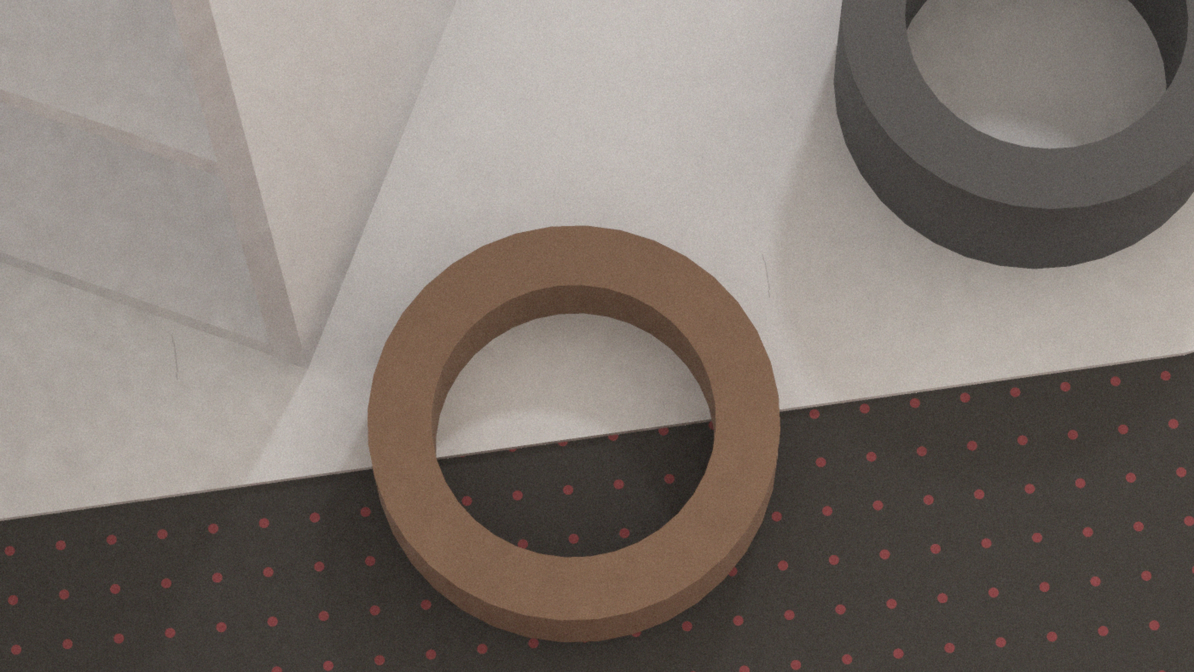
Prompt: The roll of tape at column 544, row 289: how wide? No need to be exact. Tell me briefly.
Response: 109 mm

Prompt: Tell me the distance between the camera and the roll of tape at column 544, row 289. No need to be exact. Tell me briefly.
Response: 1069 mm or so.

